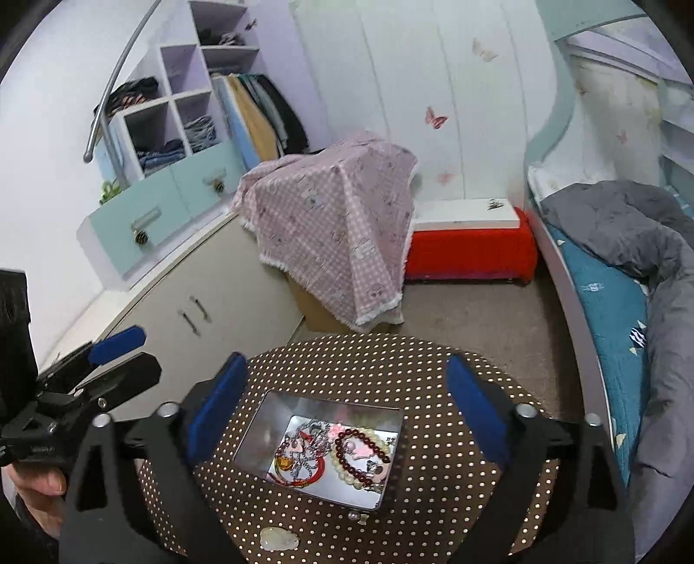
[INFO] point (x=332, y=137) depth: 1429 millimeters
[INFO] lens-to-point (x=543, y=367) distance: 866 millimeters
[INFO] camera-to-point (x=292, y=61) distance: 1109 millimeters
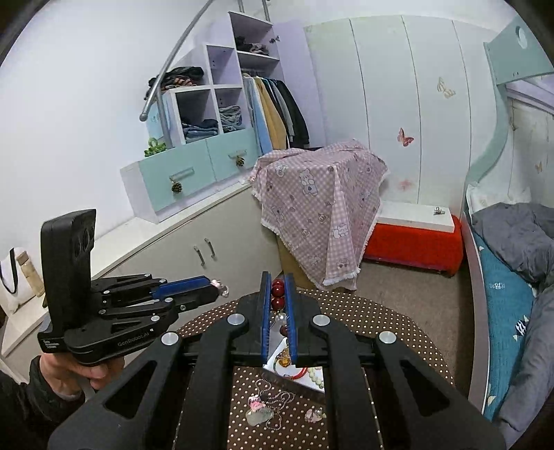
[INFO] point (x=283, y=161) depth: 1163 millimeters
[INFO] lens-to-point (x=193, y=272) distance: 904 millimeters
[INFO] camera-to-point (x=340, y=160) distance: 990 millimeters
